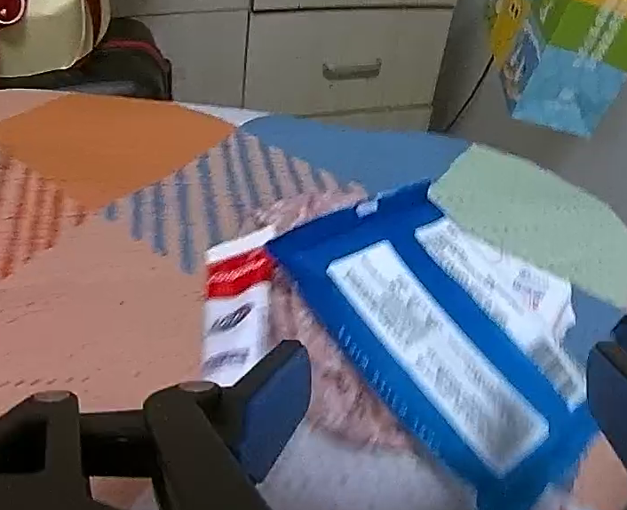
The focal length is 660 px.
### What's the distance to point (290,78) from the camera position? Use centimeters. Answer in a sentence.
Point (290,78) sits 101.0 cm from the camera.

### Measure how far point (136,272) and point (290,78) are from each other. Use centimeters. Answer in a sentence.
Point (290,78) lies at a distance from point (136,272) of about 78.0 cm.

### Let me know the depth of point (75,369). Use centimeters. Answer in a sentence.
The camera sees point (75,369) at a depth of 23.9 cm.

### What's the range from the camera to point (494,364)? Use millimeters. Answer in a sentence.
Measured from the camera, point (494,364) is 220 mm away.

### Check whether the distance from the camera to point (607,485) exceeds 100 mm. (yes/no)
yes

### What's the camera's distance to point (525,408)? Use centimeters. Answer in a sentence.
In camera coordinates, point (525,408) has a depth of 21.1 cm.

